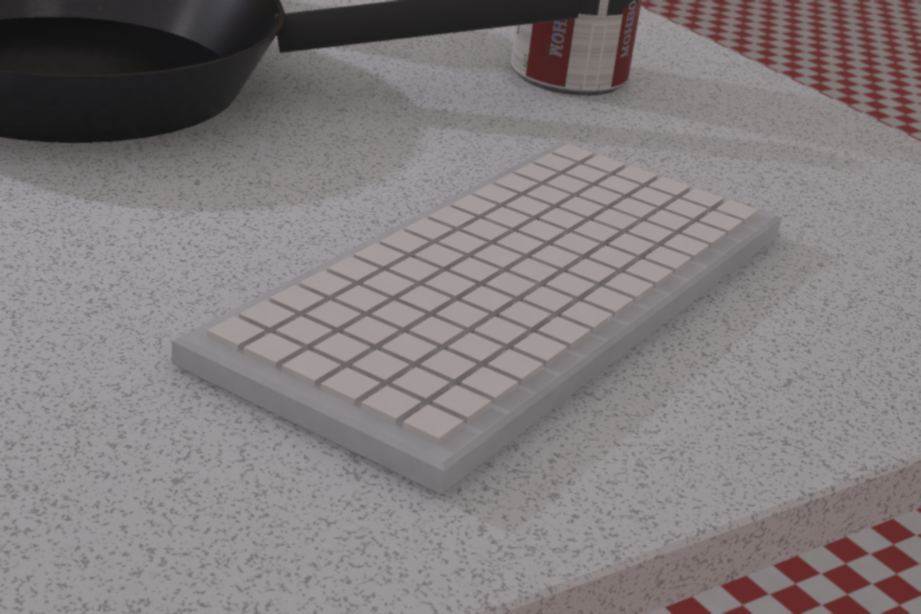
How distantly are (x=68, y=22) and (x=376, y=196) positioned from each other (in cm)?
28.3

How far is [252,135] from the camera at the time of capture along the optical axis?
2.697 ft

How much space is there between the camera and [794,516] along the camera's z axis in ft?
1.88

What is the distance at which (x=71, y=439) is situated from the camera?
0.56 m

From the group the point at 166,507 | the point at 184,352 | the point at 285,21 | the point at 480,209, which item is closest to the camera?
the point at 166,507

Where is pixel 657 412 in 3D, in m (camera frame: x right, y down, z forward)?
(0.079, 0.042, 0.616)

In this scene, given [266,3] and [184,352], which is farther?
[266,3]

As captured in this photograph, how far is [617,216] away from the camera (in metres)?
0.74

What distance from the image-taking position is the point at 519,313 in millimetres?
641

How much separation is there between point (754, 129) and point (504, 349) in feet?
1.17

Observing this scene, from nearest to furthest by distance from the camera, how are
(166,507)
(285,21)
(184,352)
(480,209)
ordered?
1. (166,507)
2. (184,352)
3. (480,209)
4. (285,21)

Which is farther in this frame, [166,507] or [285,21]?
[285,21]

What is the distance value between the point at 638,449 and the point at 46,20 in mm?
523

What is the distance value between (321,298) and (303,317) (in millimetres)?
13

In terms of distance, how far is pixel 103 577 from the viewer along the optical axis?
19.29 inches

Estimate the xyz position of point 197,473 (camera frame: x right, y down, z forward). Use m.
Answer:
(-0.094, 0.059, 0.545)

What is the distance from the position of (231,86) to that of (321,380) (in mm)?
293

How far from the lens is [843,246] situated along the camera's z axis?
779mm

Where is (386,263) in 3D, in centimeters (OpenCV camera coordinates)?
(-3.2, -1.9, 66.9)

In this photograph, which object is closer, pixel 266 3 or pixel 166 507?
pixel 166 507

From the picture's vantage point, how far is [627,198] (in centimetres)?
76.0

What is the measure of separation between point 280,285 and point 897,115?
10.239ft

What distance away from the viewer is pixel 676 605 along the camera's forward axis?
1869 mm
